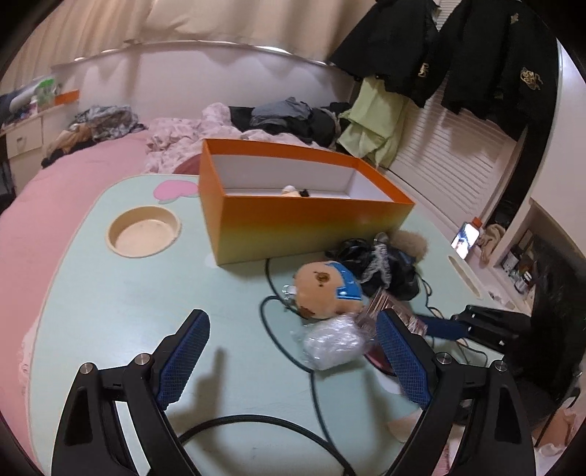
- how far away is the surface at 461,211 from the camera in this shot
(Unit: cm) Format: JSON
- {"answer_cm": 70.8}
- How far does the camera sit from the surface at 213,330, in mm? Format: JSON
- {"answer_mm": 138}
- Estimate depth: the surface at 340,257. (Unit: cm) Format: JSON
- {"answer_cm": 21.6}
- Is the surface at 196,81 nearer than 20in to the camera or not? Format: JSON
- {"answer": false}
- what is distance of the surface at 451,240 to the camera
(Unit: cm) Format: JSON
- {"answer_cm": 76.4}
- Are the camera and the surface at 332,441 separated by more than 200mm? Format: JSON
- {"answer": false}
